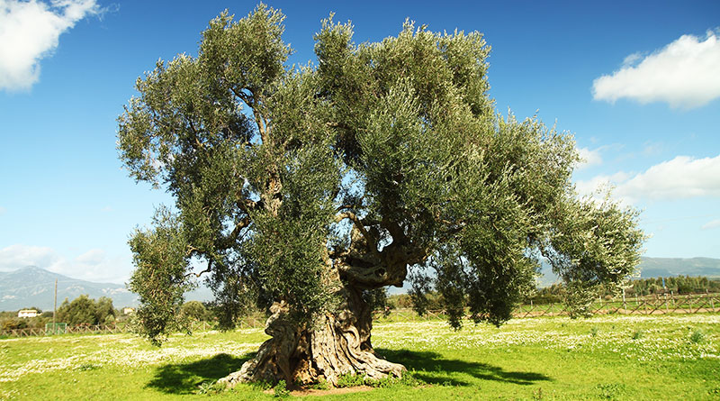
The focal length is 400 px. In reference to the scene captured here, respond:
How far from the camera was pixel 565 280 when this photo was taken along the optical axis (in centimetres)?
1892

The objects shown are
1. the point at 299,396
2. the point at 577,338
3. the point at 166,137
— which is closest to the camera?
the point at 299,396

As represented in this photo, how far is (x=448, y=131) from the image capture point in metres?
19.1

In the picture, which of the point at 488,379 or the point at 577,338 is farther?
the point at 577,338

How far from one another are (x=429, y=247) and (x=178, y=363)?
2123cm

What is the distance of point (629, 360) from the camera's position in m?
20.6

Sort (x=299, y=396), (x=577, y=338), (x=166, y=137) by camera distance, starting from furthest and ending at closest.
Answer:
(x=577, y=338)
(x=166, y=137)
(x=299, y=396)

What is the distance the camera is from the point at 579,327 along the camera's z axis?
36.1 m

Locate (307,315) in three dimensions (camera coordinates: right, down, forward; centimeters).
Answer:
(-215, 470, 1652)

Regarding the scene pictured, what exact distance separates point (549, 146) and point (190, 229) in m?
17.4

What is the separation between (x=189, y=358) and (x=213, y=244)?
16.2 metres

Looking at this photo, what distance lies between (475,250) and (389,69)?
411 inches

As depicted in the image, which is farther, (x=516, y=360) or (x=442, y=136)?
(x=516, y=360)

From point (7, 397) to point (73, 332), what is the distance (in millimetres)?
50858

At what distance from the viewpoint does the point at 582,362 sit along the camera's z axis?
21.5 metres

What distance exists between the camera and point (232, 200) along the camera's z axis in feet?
62.6

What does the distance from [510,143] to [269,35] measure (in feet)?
45.4

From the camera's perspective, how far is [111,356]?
32656 mm

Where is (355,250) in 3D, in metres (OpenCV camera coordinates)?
(-0.23, 2.84, 22.80)

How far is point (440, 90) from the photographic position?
21.1 metres

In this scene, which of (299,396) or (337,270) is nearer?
(299,396)

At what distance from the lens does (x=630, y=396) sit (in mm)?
14406

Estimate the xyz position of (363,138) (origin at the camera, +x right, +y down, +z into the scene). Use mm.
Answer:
(141, -2780, 18109)
